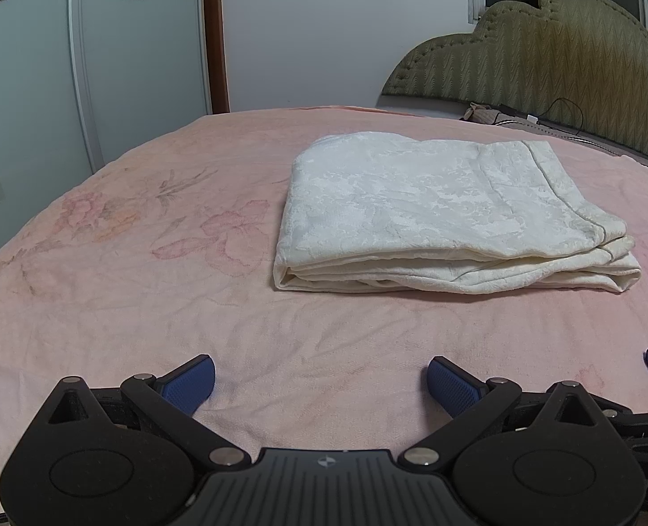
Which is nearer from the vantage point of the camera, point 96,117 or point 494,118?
point 96,117

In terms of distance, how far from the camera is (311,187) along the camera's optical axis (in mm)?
217

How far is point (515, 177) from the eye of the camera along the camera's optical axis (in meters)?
0.276

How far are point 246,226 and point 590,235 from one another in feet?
0.857

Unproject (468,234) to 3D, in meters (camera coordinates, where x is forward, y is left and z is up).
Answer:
(0.180, -0.083, 0.017)

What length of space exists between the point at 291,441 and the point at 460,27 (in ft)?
5.253

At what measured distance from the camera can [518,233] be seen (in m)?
0.193

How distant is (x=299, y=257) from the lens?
0.178m

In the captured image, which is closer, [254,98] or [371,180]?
[371,180]

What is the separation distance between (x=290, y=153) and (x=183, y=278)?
0.834 feet

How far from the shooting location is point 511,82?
3.742ft

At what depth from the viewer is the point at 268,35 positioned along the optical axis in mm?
1246

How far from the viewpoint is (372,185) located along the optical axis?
229 mm

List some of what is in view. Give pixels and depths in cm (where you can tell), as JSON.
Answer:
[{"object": "pale wardrobe door", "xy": [143, 64], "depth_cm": 86.4}, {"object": "olive padded headboard", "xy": [552, 60], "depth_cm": 101.6}, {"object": "dark cable", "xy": [582, 119]}, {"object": "pink bedspread", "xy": [151, 304], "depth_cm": 17.9}, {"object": "brown wooden post", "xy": [216, 46], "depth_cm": 125.4}]

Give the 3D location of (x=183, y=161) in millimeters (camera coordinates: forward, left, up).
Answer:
(389, 182, 133)

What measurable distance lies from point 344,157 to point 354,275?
12.1 cm

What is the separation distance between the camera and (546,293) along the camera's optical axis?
7.33 inches

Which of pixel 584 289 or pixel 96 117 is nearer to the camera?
pixel 584 289
